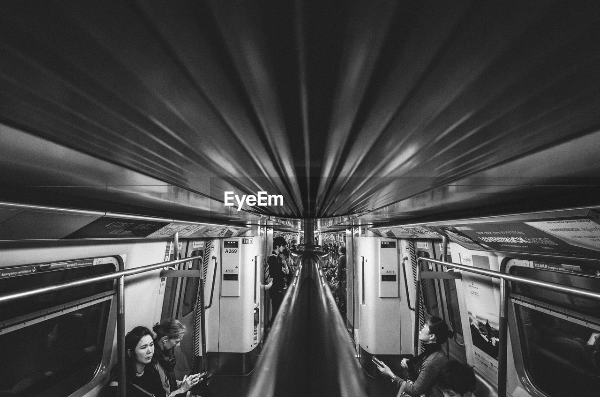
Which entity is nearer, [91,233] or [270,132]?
[270,132]

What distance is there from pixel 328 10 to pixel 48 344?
10.6ft

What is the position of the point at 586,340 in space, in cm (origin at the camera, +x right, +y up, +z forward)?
(252, -125, 216)

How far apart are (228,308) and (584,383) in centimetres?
516

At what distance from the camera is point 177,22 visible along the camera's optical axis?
46cm

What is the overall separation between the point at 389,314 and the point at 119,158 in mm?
5557

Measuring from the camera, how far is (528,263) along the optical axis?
2.66 m

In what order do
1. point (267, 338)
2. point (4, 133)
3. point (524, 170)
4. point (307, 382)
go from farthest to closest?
point (267, 338)
point (307, 382)
point (524, 170)
point (4, 133)

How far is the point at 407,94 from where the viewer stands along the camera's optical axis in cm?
71

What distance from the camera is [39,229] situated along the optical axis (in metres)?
1.50

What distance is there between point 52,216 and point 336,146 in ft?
5.20

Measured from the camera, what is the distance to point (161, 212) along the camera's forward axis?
2.52 meters

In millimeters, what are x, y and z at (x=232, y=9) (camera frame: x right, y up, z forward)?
(-121, 339, 438)

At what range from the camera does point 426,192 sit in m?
1.83

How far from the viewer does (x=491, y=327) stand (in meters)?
3.40

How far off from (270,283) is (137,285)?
4.50 meters

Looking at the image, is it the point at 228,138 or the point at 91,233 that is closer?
the point at 228,138

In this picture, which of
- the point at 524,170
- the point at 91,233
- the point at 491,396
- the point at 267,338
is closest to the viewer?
the point at 524,170

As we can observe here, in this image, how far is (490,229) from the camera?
7.31 feet

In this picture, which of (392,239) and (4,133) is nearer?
(4,133)

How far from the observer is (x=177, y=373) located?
14.9ft

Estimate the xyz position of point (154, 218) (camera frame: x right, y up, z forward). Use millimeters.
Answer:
(-1227, -168, 2072)

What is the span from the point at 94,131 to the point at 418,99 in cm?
110
